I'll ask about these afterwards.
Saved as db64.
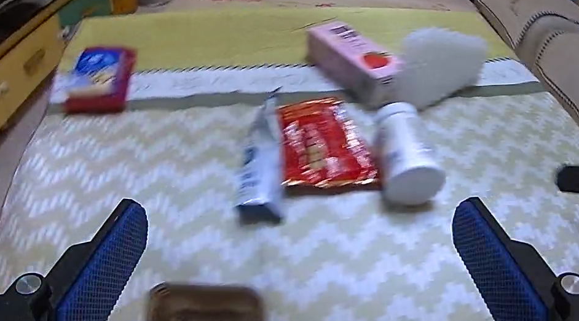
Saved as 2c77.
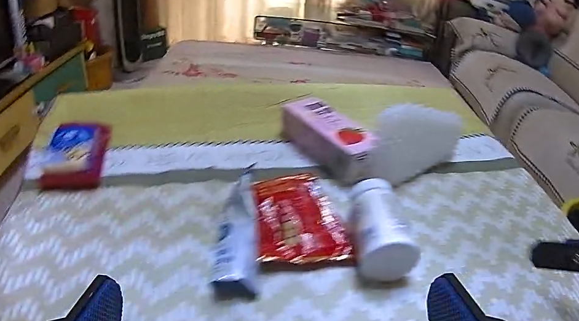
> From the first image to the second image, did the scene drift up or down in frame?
down
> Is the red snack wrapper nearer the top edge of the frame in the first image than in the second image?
yes
